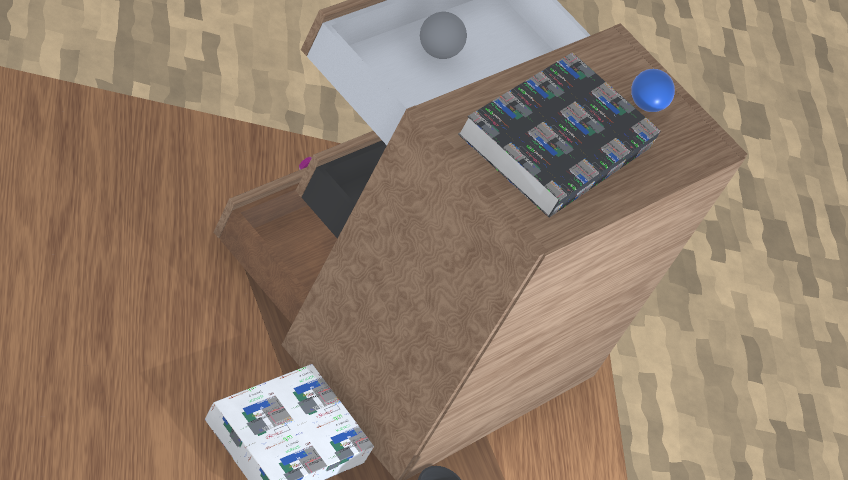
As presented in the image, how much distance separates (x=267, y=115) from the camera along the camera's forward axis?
15.654 ft

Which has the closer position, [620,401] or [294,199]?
[294,199]

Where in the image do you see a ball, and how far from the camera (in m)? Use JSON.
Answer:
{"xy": [443, 35], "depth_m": 3.025}

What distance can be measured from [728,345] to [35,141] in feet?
6.619

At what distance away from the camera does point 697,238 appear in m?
5.024

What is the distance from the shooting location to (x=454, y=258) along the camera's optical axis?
286.8cm

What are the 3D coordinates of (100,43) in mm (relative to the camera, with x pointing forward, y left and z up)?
(4726, 667, 405)

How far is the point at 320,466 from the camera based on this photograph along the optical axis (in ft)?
9.866

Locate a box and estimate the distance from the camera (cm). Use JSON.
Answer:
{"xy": [289, 429], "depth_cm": 302.8}

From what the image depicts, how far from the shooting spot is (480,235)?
2.821 m

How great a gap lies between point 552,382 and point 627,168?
43.0 centimetres

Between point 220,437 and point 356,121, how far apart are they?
191.3cm

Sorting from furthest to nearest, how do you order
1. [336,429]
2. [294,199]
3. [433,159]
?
1. [294,199]
2. [336,429]
3. [433,159]

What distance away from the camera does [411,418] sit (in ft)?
9.934

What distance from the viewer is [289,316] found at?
10.443 feet

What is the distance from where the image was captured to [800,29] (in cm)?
567.9

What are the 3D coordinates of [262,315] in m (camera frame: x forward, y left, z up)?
(3.197, 0.225, -0.105)

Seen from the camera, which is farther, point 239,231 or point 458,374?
point 239,231

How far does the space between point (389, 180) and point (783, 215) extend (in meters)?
2.434
